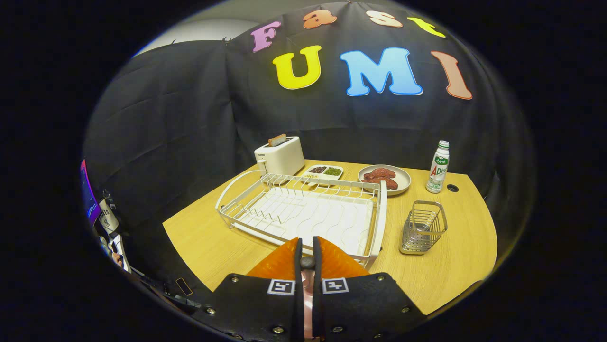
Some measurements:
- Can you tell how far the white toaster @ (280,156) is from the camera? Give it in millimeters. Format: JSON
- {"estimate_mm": 591}
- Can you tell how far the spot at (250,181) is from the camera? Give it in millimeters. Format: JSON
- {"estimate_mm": 723}
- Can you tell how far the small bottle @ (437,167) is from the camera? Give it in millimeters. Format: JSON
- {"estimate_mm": 371}
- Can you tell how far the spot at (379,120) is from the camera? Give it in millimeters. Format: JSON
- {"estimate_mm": 610}
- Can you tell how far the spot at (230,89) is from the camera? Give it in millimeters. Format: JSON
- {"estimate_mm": 851}
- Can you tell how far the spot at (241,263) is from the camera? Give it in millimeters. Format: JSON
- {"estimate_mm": 266}
